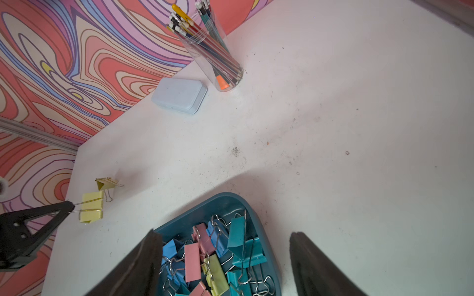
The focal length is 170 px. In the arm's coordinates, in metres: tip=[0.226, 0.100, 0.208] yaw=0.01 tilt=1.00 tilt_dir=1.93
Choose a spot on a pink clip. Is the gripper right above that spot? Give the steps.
Pink clip: at (191, 249)
Going straight down, the gripper lands at: (291, 237)
Gap right in the picture ≈ -0.170 m
Gap up in the picture ≈ -0.019 m
Picture right, in the arm's axes = (cos(yaw), sin(yaw)) = (cos(0.01), sin(0.01)) = (1.000, 0.010)
Picture up, in the arm's axes = (-sin(yaw), cos(yaw)) = (-0.010, 1.000)
Move = gap right × picture right + gap up × picture up = -0.170 × (1.000, 0.010) + (-0.019) × (-0.010, 1.000) = (-0.170, -0.021) m
Target = tip + move = (0.226, 0.100) + (-0.170, -0.021) = (0.056, 0.079) m
Distance to move = √((-0.170)² + (-0.021)²) = 0.171 m
Lined up (within 0.02 m)? 0.171 ≥ 0.02, so no
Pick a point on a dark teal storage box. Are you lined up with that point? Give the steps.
Dark teal storage box: at (226, 204)
Going straight down, the gripper lands at: (291, 237)
Gap right in the picture ≈ -0.096 m
Gap up in the picture ≈ 0.048 m
Picture right, in the arm's axes = (cos(yaw), sin(yaw)) = (cos(0.01), sin(0.01)) = (1.000, 0.010)
Picture up, in the arm's axes = (-sin(yaw), cos(yaw)) = (-0.010, 1.000)
Move = gap right × picture right + gap up × picture up = -0.096 × (1.000, 0.010) + 0.048 × (-0.010, 1.000) = (-0.096, 0.047) m
Target = tip + move = (0.226, 0.100) + (-0.096, 0.047) = (0.130, 0.147) m
Distance to move = √((-0.096)² + 0.047²) = 0.107 m
Lined up (within 0.02 m)? 0.107 ≥ 0.02, so no
